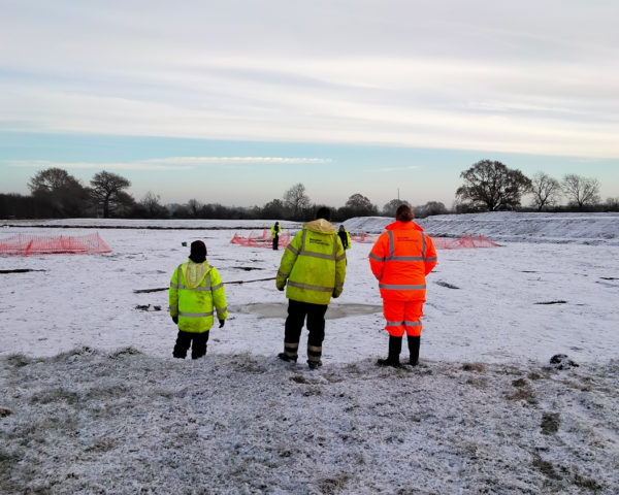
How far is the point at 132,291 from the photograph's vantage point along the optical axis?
32.6 ft

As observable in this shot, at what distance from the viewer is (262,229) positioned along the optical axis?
52469mm

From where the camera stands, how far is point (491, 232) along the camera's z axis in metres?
40.9

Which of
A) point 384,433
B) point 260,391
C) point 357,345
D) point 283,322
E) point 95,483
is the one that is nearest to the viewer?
point 95,483

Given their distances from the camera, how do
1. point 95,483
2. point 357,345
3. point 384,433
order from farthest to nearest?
point 357,345 → point 384,433 → point 95,483

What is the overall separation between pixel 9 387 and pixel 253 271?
980 cm

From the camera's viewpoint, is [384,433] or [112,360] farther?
[112,360]

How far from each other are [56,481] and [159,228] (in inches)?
1901

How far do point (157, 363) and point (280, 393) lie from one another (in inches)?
64.1

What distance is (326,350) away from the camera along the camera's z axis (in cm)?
577

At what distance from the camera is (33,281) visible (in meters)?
11.1

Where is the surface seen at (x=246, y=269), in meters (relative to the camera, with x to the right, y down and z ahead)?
(-2.13, 0.75, 14.35)

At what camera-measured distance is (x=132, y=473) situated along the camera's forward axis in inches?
112

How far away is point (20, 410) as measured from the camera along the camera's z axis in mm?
3637

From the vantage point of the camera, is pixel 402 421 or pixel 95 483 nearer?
pixel 95 483

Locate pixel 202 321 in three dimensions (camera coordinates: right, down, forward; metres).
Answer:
(-1.23, 0.85, 4.91)

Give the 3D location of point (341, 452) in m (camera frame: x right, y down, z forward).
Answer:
(0.24, 1.51, 3.14)

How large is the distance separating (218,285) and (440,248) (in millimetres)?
22864

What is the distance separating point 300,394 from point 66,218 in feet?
238

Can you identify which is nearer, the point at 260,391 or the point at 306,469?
the point at 306,469

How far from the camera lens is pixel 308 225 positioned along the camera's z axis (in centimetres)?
478

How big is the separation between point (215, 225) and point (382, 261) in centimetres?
5550

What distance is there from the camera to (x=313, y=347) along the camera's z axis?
191 inches
